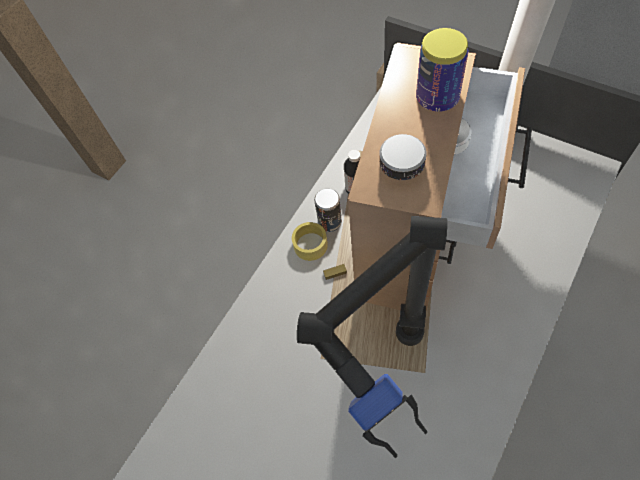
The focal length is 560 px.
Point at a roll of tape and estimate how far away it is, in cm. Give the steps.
Pixel: (308, 230)
Edge pixels: (310, 222), (310, 260)
Apparent size = 260 − 222 = 38 px
Actual size ≈ 10.5 cm
Depth = focal length × actual size / apparent size = 560 × 10.5 / 38 = 154.7 cm
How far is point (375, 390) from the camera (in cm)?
87.8
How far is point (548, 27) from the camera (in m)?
3.084
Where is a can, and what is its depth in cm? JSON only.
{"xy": [328, 209], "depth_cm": 142.2}
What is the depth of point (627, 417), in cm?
208.6
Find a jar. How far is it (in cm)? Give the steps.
Pixel: (441, 69)
Edge pixels: (435, 110), (447, 28)
Apparent size = √((447 − 435)² + (110 − 28)²) = 83 px
Actual size ≈ 15.0 cm
Depth = focal length × actual size / apparent size = 560 × 15.0 / 83 = 101.2 cm
